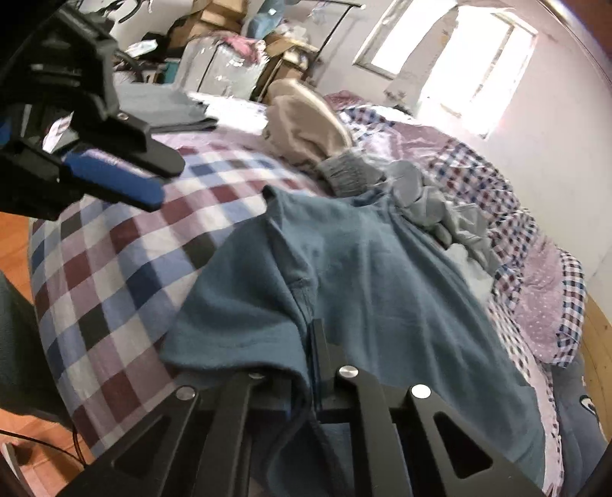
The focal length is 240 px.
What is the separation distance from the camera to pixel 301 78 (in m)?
1.150

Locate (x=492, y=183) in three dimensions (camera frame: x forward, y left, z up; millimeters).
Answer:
(661, -755, 325)

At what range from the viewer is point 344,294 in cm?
15.1

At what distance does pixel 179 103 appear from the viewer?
0.967 feet

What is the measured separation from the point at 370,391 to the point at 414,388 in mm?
16

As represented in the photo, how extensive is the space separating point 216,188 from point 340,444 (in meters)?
0.215

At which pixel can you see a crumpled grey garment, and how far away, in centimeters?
(428,199), 46.8 centimeters

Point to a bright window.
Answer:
(459, 54)

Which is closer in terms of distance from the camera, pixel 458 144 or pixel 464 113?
pixel 458 144

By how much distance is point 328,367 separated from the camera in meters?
0.081

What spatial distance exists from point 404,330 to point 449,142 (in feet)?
3.156

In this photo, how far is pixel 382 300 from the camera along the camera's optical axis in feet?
0.521

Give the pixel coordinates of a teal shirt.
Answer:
[363,275]

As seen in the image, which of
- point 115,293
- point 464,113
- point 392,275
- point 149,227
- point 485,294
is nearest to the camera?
point 115,293

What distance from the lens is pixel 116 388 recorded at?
0.086 metres

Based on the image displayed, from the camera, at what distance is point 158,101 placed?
0.277 meters

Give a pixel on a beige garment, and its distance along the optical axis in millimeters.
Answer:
(306, 126), 335 millimeters

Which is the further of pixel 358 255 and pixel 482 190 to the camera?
pixel 482 190

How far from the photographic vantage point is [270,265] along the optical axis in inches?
5.57

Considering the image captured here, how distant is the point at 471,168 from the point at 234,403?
3.220 feet

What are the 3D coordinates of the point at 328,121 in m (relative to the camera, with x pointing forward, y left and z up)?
(0.345, -0.046, 0.244)
